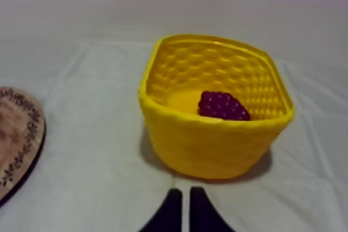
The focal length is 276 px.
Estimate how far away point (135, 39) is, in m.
0.615
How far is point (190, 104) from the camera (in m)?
0.451
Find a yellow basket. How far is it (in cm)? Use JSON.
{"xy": [206, 149], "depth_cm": 29.3}
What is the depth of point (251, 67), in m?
0.437
